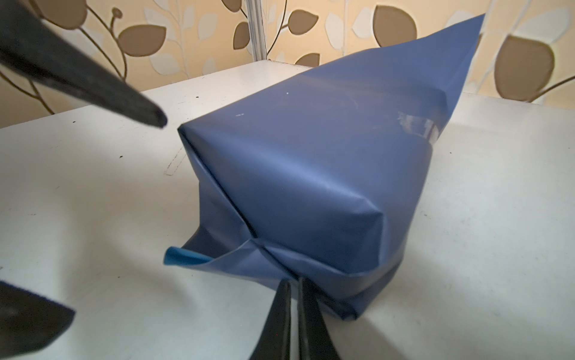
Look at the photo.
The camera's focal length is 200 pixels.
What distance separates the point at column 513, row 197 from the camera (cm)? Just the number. 17.1
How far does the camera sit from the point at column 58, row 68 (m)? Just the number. 0.064
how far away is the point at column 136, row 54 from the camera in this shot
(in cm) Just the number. 47.5
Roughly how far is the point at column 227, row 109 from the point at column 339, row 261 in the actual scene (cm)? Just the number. 11.1
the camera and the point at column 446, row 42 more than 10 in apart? Nope
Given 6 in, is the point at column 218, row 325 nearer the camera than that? Yep
